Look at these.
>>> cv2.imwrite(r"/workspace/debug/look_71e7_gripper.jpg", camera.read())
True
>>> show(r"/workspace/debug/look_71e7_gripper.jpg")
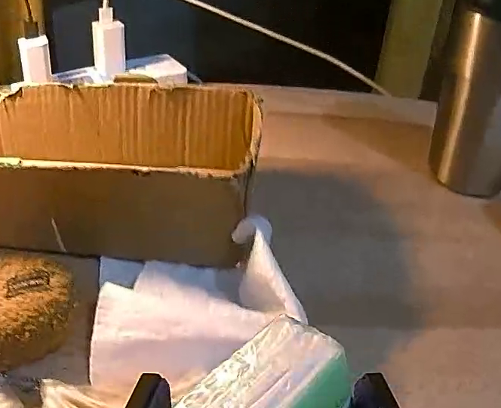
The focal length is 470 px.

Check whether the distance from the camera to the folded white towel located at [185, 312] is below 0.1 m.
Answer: No
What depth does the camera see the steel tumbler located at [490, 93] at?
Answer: 0.310 m
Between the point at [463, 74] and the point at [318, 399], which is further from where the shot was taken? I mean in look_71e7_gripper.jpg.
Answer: The point at [463, 74]
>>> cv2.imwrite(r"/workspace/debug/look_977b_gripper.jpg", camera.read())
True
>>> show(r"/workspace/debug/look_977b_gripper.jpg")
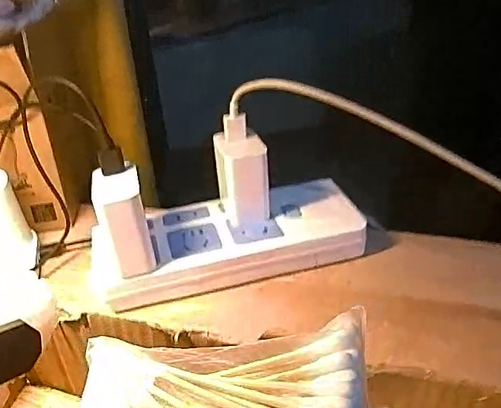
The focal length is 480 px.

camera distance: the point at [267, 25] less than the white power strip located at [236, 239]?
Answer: No
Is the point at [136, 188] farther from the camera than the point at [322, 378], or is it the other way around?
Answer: The point at [136, 188]
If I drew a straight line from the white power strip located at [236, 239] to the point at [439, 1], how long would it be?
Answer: 0.581 m
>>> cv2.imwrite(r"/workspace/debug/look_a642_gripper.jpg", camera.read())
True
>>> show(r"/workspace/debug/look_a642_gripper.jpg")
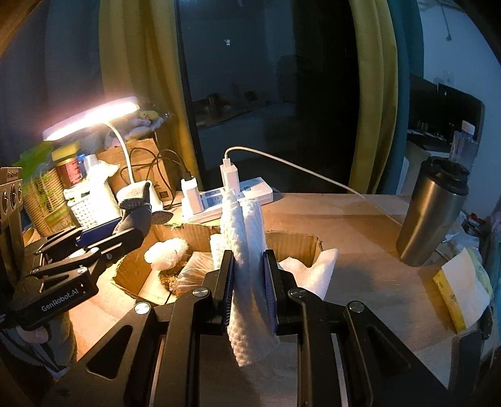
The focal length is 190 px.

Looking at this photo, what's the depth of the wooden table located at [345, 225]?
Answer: 0.326 m
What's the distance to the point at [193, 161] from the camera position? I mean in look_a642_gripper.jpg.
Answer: 0.511 m
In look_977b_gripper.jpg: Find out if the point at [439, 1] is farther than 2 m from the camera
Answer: No
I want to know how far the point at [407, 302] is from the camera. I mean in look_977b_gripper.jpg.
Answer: 0.294 m
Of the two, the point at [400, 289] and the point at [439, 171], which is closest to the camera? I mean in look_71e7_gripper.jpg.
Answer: The point at [400, 289]
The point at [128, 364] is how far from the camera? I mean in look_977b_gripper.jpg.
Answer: 0.112 m
